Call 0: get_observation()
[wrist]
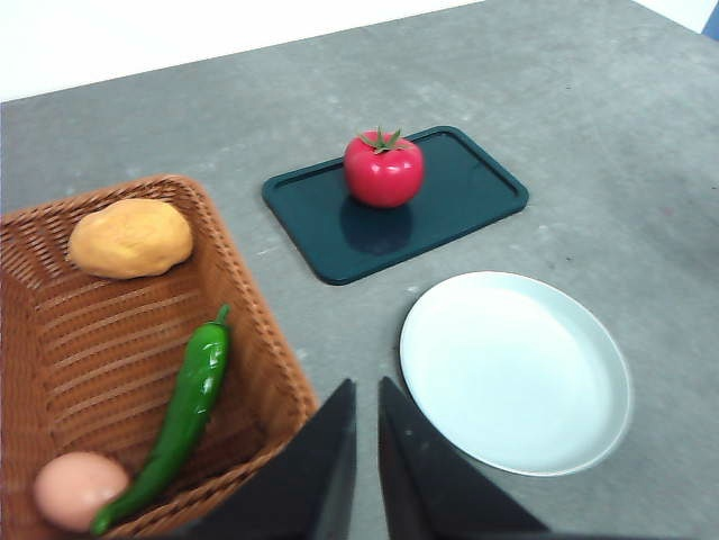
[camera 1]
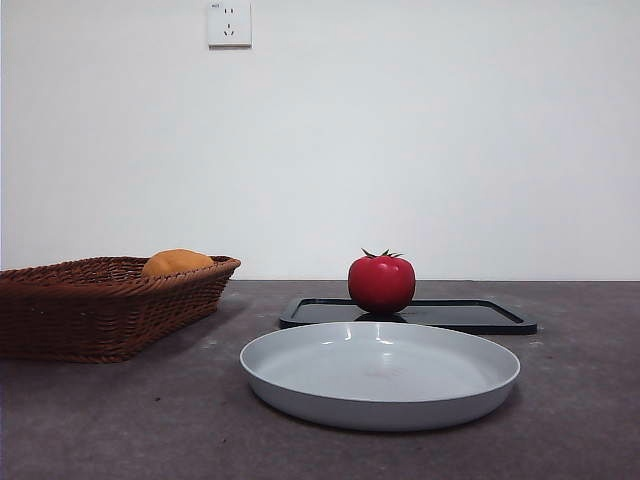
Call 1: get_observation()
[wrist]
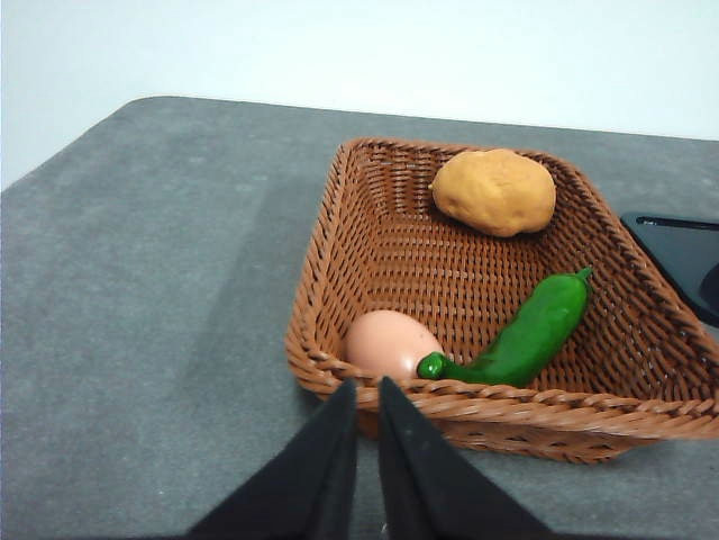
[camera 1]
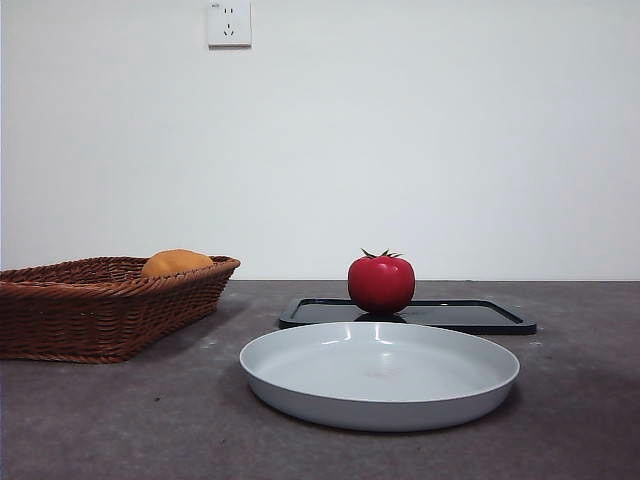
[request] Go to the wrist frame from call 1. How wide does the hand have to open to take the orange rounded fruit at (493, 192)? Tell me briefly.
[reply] Approximately 9.1 cm.
